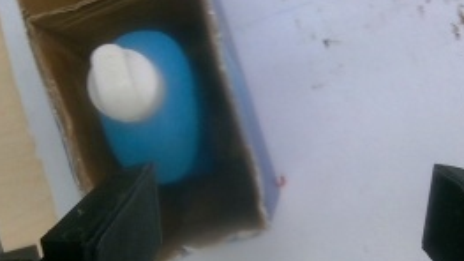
- For the white cap, is its width over 2.3 centimeters?
- Yes
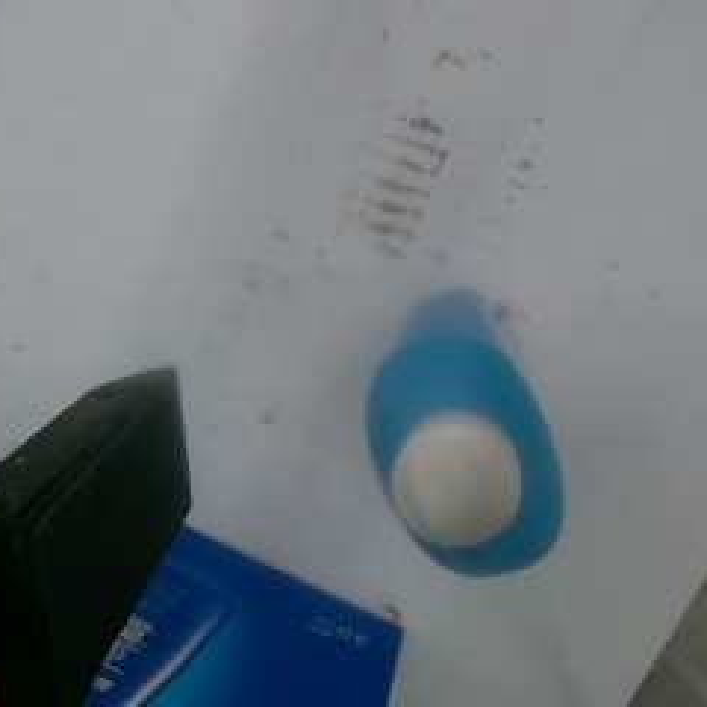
- For the cap, is its width over 6 centimeters?
- No
